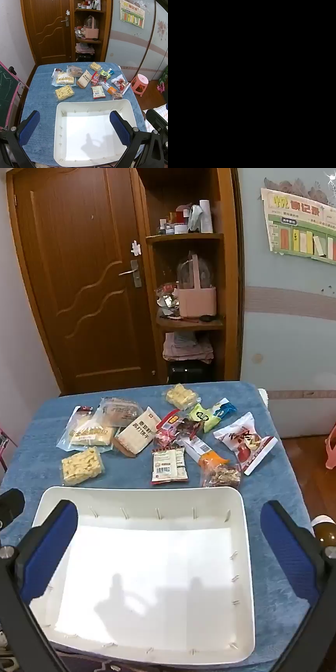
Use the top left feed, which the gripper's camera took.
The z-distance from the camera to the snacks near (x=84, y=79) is 48.8 centimeters.
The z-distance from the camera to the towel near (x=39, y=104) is 38.4 centimeters.
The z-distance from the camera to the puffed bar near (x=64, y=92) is 41.6 centimeters.
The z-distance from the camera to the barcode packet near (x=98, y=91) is 44.8 centimeters.
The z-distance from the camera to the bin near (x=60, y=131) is 28.6 centimeters.
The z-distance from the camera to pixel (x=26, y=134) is 5.7 centimeters.
